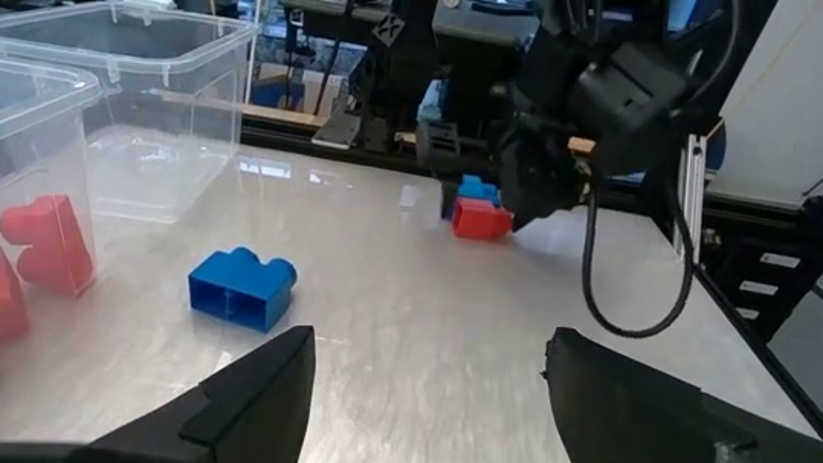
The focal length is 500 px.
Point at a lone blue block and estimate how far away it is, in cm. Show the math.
Pixel: (240, 286)
Edge pixels: (193, 270), (290, 301)
Span in pixels = √((290 - 193)² + (301 - 270)²) = 102 px
Physical span ≈ 7.2 cm
Depth = focal length · physical span / span in pixels = 500 · 7.2 / 102 = 35.3 cm
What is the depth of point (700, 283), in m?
0.490
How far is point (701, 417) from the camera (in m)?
0.064
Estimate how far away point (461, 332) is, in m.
0.379
